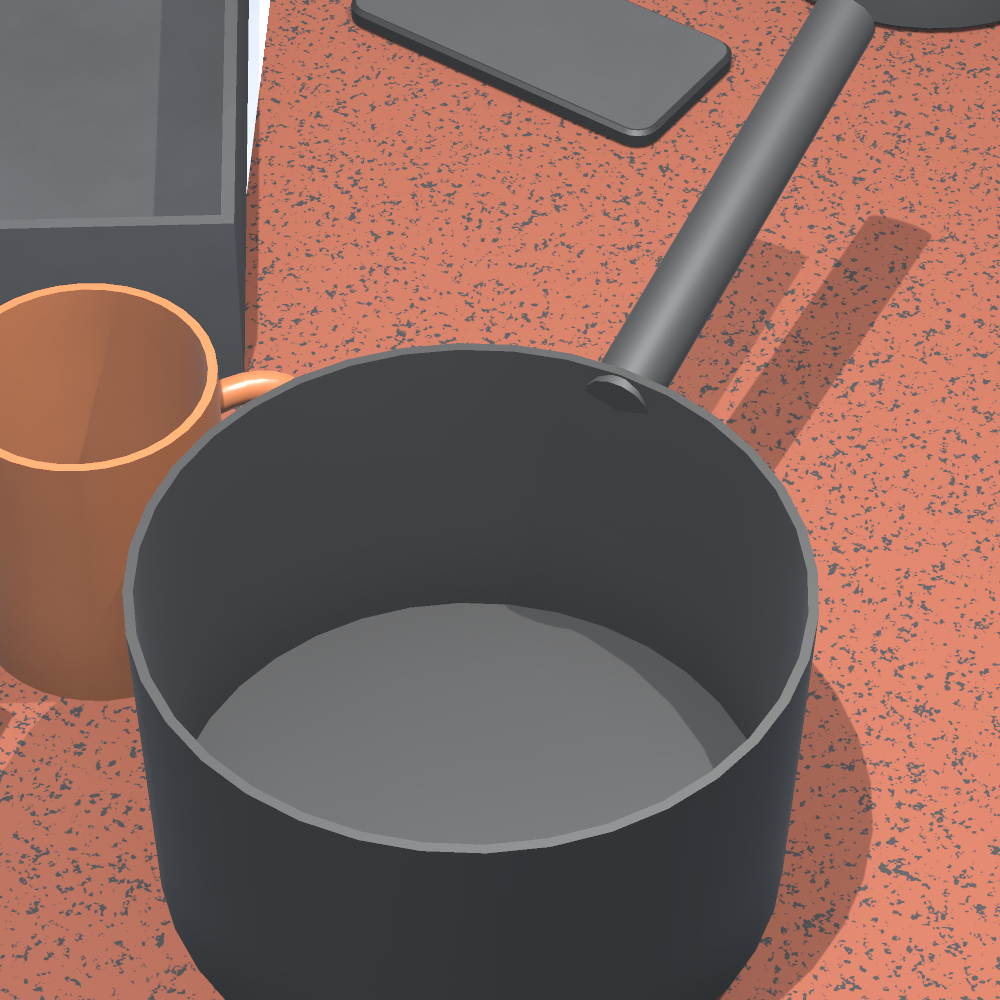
- the surface at (384, 967) distance from viewpoint (inches): 39
- est. distance the surface at (486, 157) to the mug seen at (85, 518) (inches): 12
- farther of the pot seen at (489, 650) and the surface at (139, 23): surface at (139, 23)
- depth at the surface at (404, 331) (inches): 50
- the mug seen at (85, 518) distance from viewpoint (inches): 43
- the surface at (351, 560) observed depth (inches): 45
- the surface at (486, 157) compared to the surface at (387, 899), nearer: surface at (387, 899)
- the surface at (513, 332) depth (inches): 50
